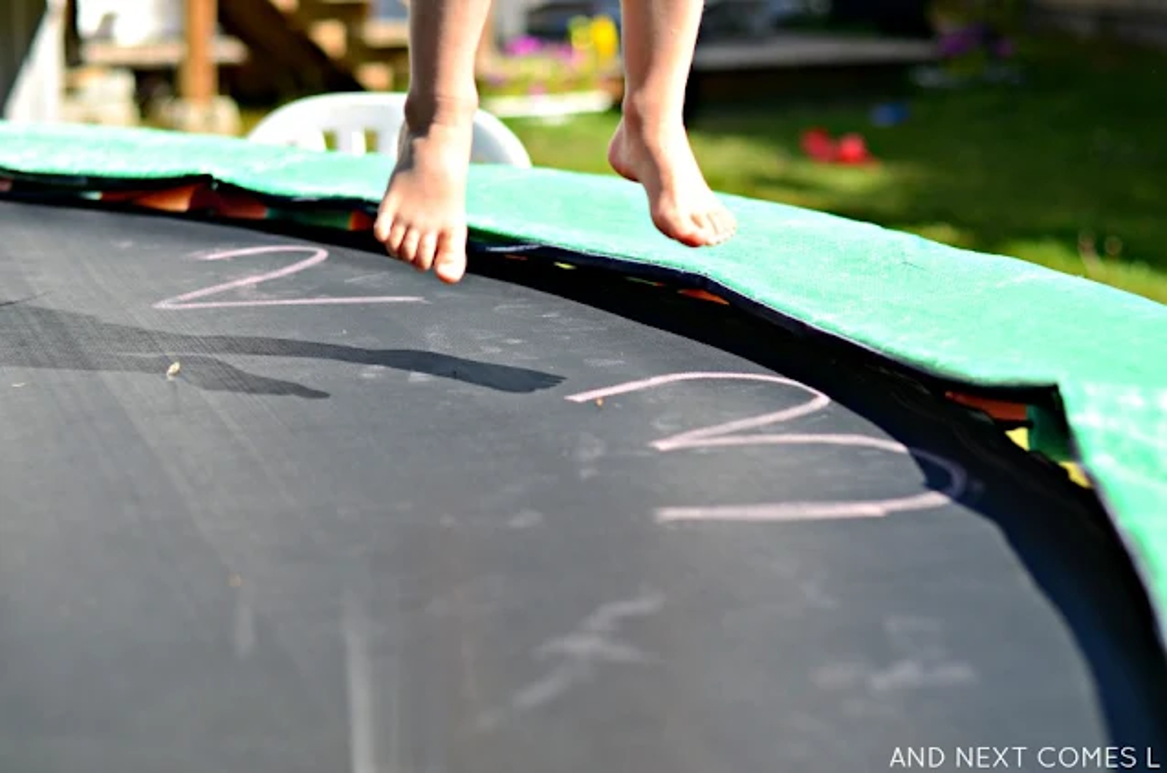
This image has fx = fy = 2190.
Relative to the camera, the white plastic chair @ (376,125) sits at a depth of 162.3 inches.
